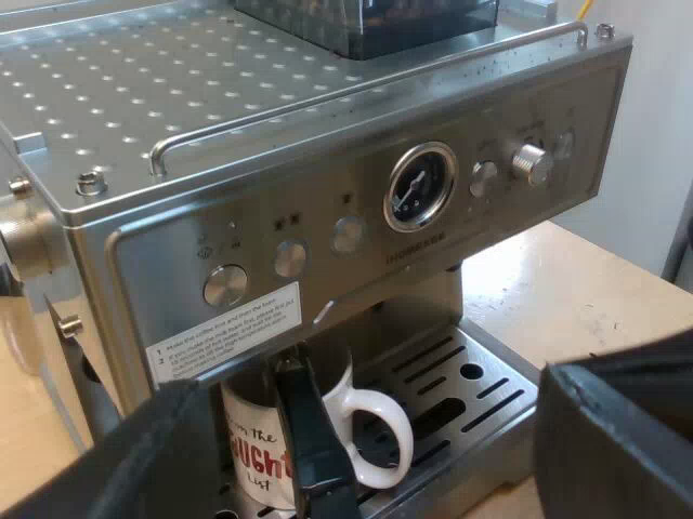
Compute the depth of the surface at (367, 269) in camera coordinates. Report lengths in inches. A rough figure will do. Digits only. 12
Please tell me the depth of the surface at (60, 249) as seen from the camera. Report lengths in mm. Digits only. 240
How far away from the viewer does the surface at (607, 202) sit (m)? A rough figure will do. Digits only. 1.60
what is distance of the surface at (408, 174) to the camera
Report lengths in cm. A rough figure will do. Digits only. 30
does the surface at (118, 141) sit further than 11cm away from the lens yes
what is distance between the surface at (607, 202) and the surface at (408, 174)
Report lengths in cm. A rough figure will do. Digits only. 143
